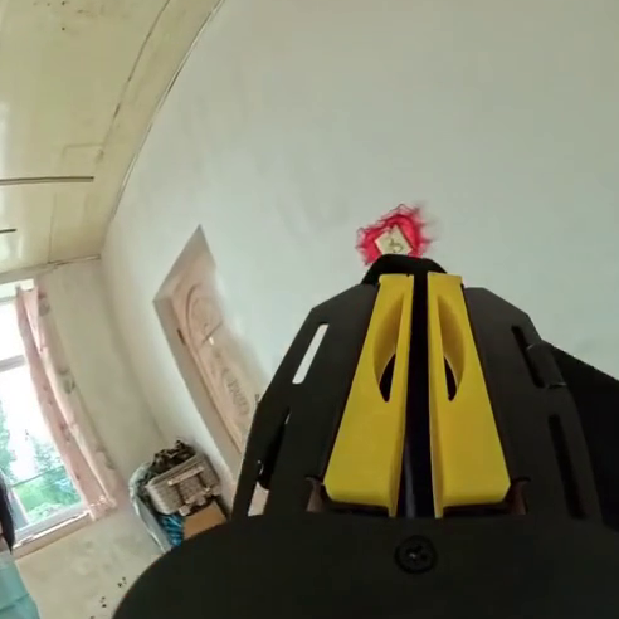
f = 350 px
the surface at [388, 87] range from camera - 935 mm
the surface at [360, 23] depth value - 953 mm
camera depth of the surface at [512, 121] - 708 mm
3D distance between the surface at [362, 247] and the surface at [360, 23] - 781 mm
